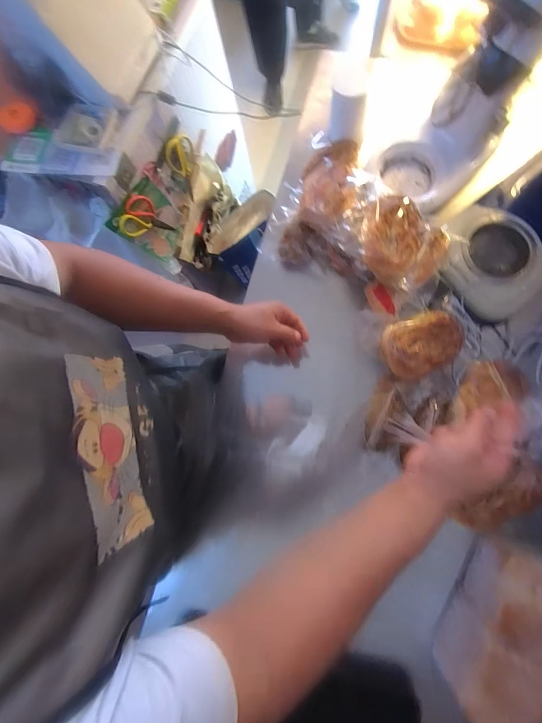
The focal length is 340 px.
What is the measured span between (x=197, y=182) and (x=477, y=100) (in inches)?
30.58

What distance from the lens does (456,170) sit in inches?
25.41

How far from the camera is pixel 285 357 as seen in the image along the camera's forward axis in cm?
78.7

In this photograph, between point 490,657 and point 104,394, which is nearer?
point 104,394

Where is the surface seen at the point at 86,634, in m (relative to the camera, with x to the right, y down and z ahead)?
(-0.114, 0.167, 0.254)

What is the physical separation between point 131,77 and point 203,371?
0.702 metres

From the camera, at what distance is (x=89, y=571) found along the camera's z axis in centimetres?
27.2

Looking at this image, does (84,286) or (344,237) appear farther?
(344,237)

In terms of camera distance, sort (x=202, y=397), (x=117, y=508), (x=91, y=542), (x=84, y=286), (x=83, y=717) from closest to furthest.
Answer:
(x=83, y=717), (x=91, y=542), (x=117, y=508), (x=84, y=286), (x=202, y=397)

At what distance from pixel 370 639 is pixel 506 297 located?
2.196ft

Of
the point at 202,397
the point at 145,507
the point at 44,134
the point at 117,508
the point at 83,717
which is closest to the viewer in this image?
the point at 83,717

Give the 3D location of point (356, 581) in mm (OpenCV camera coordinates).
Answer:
(82, 198, 345)

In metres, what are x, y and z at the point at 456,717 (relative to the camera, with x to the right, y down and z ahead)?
(0.288, 0.530, 0.583)

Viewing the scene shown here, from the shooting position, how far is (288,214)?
0.648m

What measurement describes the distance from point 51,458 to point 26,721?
12.8 centimetres

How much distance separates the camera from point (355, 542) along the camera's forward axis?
36.2 cm

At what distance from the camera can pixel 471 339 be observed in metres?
0.608

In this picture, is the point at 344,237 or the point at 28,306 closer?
the point at 28,306

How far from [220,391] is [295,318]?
0.314 meters

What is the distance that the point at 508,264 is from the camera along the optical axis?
59.5cm

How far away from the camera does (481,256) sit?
0.608 m

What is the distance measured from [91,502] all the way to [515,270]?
72.5cm

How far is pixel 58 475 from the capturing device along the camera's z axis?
26.2 centimetres
